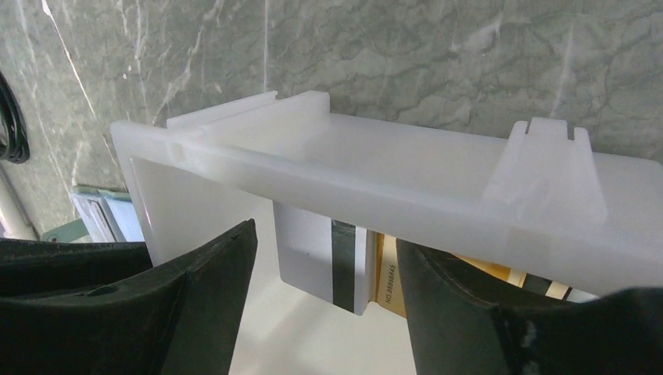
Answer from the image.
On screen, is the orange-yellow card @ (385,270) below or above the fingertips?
below

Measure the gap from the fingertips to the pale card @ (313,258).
23 mm

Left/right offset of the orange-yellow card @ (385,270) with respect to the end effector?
right by 28 mm

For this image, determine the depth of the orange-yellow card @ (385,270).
158 mm

